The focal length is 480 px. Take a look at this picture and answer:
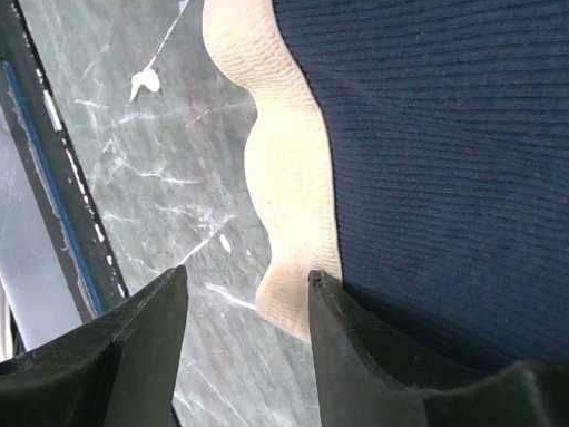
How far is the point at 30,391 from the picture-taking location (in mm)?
52

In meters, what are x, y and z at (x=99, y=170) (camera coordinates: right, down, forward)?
(-0.112, -0.026, 0.288)

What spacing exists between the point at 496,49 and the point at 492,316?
0.055m

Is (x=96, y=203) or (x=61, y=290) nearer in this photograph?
(x=96, y=203)

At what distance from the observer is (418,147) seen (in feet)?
0.351

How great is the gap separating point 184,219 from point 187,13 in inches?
3.48

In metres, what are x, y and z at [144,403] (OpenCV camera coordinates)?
(-0.028, 0.038, 0.095)

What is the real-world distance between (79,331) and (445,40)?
0.090 meters

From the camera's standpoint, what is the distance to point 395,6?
3.88 inches

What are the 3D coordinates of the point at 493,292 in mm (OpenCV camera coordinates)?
(44, 17, 104)

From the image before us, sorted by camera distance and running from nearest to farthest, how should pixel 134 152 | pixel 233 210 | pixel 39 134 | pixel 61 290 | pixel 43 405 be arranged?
pixel 43 405
pixel 233 210
pixel 134 152
pixel 39 134
pixel 61 290

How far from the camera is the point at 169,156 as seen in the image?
21.6 cm

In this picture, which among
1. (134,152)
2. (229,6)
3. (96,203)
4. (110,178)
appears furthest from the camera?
(96,203)

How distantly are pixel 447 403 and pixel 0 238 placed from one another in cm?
70.9

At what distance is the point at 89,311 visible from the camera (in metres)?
0.367

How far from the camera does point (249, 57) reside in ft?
0.429

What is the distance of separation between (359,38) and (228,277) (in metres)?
0.124

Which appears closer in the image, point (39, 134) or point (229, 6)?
point (229, 6)

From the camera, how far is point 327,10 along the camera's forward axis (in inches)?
4.33

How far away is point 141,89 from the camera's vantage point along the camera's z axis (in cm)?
21.9

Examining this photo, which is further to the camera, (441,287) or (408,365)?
(441,287)

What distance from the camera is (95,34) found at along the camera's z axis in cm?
24.3

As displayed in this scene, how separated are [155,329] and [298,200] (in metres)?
0.056
